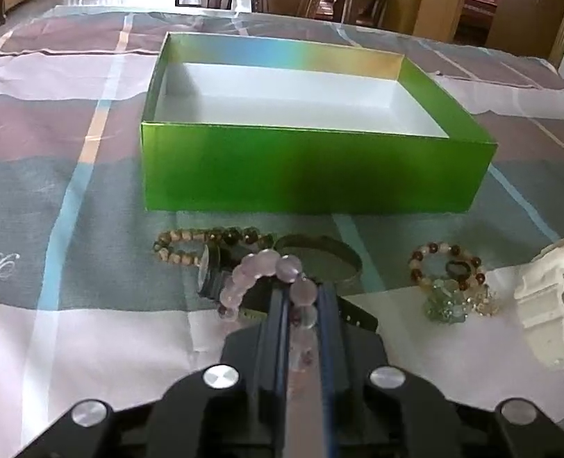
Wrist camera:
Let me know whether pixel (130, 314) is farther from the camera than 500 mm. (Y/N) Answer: N
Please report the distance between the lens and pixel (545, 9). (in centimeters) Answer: 244.3 cm
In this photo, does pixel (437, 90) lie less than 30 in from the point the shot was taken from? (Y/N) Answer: Y
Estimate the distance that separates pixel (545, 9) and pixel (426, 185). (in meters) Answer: 3.233 m
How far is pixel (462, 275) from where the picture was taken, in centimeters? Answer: 29.7 cm
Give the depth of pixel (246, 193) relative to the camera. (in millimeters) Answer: 303 mm
